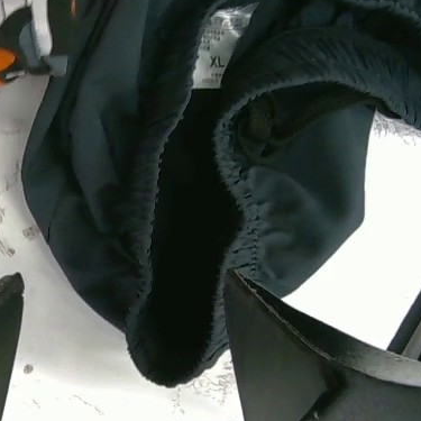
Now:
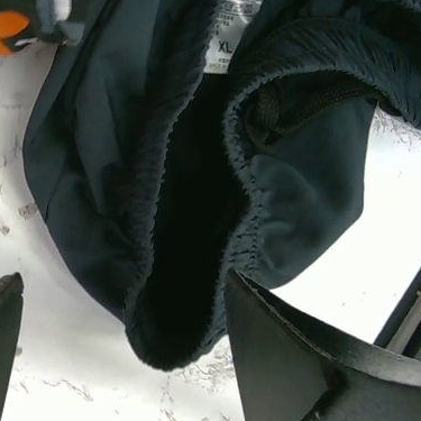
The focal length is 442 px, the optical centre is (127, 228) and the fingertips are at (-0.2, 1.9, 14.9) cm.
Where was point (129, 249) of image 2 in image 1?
[131, 266]
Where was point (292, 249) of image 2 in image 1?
[293, 260]
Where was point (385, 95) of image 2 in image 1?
[381, 101]
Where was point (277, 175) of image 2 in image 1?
[276, 186]
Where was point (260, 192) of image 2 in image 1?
[255, 206]
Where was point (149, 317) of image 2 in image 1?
[152, 334]
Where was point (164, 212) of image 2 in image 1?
[161, 231]
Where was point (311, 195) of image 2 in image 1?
[310, 205]
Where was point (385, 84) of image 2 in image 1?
[379, 90]
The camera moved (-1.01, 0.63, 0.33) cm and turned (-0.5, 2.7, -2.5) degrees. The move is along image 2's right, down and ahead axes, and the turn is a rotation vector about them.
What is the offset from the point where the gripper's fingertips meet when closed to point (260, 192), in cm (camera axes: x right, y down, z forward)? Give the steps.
Match in image 1: (255, 206)
Lens distortion: small
With the camera's turn undone = (255, 206) rotated by (0.5, -2.7, 2.5) degrees = (234, 208)
Disparity in x = 234 - 260 = -26 px
Pixels from centre = 234 - 127 = 107 px
Depth = (focal length * move right - pixels from centre * move ahead) / disparity = (442 * (-1.01) - 107 * 0.33) / (-26) = (-446.42 - 35.31) / (-26) = -481.73 / (-26) = 18.5 cm
Right of the camera = (x - centre x) * depth / focal length = (260 - 127) * 18.5 / 442 = 5.6 cm
Down from the camera = (y - centre y) * depth / focal length = (192 - 228) * 18.5 / 442 = -1.5 cm
Offset = (right, down, depth) - fingertips = (5.6, -1.5, 18.5) - (-0.2, 1.9, 14.9) = (5.8, -3.4, 3.6) cm
Between the fingers? no
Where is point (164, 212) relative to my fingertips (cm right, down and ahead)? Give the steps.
Match in image 1: (161, 231)
Lens distortion: small
With the camera's turn undone = (161, 231) rotated by (0.5, -2.7, 2.5) degrees = (140, 228)
Disparity in x = 140 - 164 = -24 px
Pixels from centre = 140 - 127 = 13 px
Depth = (focal length * move right - pixels from centre * move ahead) / disparity = (442 * (-1.01) - 13 * 0.33) / (-24) = (-446.42 - 4.29) / (-24) = -450.71 / (-24) = 18.8 cm
Right of the camera = (x - centre x) * depth / focal length = (164 - 127) * 18.8 / 442 = 1.6 cm
Down from the camera = (y - centre y) * depth / focal length = (212 - 228) * 18.8 / 442 = -0.7 cm
Offset = (right, down, depth) - fingertips = (1.6, -0.7, 18.8) - (-0.2, 1.9, 14.9) = (1.8, -2.6, 3.9) cm
Between the fingers? no
